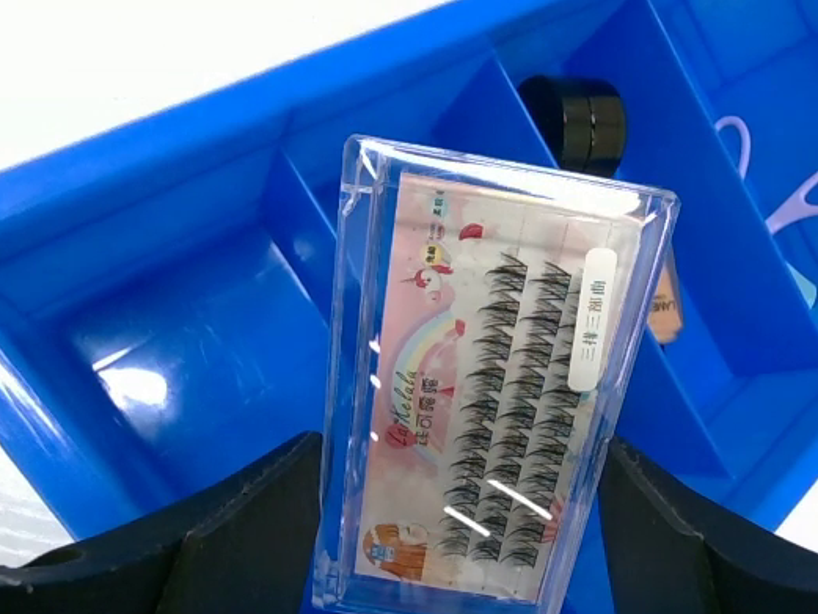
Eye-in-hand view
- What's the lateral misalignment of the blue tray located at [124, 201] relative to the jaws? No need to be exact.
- left: 81 mm
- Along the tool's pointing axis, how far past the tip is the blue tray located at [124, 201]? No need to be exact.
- about 43 mm
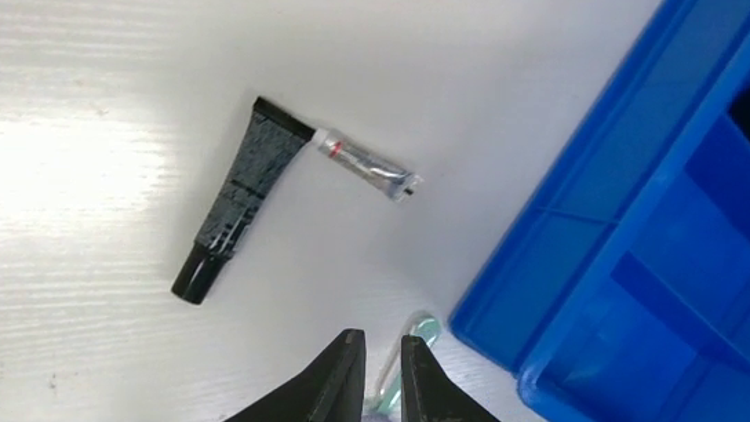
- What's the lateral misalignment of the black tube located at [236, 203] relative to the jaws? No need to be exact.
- left: 68 mm
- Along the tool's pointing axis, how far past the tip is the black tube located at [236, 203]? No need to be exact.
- about 97 mm
